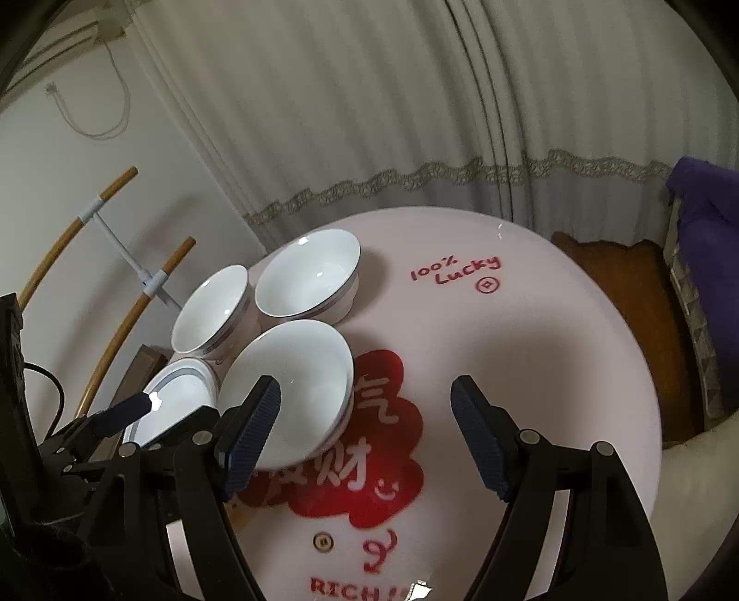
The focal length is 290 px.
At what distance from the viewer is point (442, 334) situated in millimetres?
240

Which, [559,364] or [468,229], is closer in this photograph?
[559,364]

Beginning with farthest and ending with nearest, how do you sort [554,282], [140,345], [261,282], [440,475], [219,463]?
[140,345] > [261,282] > [554,282] > [440,475] > [219,463]

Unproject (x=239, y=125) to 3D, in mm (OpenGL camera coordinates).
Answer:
(-613, 901, -1124)

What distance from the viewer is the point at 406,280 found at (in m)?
0.301

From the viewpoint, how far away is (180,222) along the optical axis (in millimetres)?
1398

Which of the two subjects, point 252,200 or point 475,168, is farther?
point 252,200

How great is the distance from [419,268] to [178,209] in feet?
5.446

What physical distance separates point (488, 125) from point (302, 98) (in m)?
0.759

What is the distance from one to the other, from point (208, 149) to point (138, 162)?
1.432ft

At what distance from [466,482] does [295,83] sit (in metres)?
1.327

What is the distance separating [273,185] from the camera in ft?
4.605

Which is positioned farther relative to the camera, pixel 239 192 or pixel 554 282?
pixel 239 192

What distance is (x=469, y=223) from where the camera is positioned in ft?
1.051

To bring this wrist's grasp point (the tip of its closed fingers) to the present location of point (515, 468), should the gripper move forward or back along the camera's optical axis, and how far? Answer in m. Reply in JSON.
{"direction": "back", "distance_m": 0.067}

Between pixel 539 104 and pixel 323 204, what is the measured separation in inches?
44.77

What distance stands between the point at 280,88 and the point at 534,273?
124.8 centimetres

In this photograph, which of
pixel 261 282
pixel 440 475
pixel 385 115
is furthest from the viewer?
pixel 385 115

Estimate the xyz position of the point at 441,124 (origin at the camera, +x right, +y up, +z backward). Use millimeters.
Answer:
(300, 682, -886)

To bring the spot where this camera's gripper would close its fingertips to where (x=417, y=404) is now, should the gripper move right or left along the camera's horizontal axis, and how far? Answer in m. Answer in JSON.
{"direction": "right", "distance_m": 0.042}

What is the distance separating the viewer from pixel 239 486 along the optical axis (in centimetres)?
6.8

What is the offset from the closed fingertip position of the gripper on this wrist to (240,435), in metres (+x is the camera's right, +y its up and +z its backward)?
(-0.038, -0.003, 0.054)

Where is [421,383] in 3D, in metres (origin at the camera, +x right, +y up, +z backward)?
(0.047, -0.062, -0.218)

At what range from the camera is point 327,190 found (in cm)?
134.8

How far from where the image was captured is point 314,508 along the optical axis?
178mm

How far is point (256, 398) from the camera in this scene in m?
0.094

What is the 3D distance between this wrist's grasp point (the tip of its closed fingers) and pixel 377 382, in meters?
0.110
